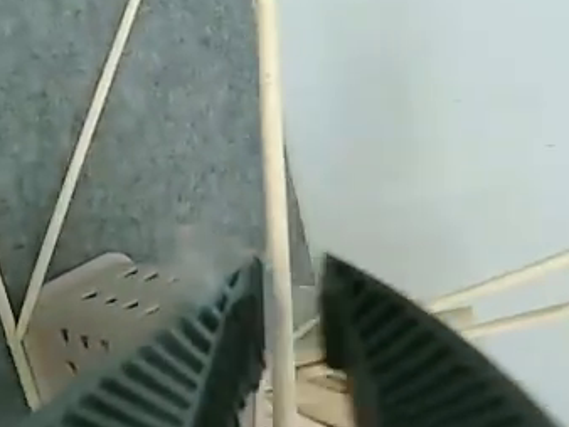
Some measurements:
What's the depth of the surface at column 133, row 289 in this frame?
37.4 centimetres
How far is the surface at column 404, row 41 located from the surface at column 115, row 126?
17.7 centimetres
How far away from the viewer does the surface at column 537, row 135 sit?
42.5 centimetres
